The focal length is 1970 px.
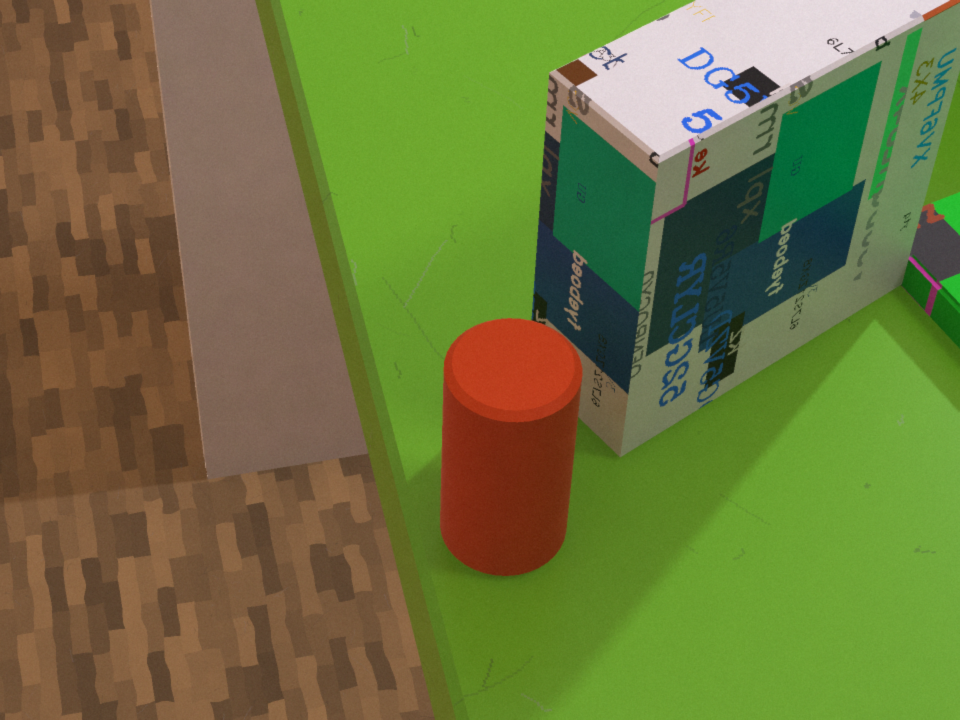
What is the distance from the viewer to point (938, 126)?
0.390 meters

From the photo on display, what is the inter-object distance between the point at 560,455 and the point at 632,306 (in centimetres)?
3.2

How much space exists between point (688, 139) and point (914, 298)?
0.353 ft

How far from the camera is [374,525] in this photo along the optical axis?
1248 millimetres

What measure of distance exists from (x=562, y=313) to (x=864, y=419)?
2.67 inches

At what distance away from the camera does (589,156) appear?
349 millimetres

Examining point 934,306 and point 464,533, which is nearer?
point 464,533

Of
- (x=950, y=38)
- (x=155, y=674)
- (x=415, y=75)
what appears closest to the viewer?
(x=950, y=38)

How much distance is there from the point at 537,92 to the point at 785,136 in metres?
0.121

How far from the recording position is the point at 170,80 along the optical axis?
3.356 ft

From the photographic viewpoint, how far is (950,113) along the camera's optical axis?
464mm

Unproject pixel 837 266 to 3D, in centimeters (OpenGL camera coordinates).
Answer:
(7.2, 1.9, -40.0)

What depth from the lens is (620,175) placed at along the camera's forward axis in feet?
1.127

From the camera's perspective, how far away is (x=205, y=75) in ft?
3.365

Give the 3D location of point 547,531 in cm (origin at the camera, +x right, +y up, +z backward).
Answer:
(1.2, -3.2, -36.4)

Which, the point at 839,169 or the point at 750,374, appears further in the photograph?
the point at 750,374

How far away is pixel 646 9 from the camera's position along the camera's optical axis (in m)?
0.487
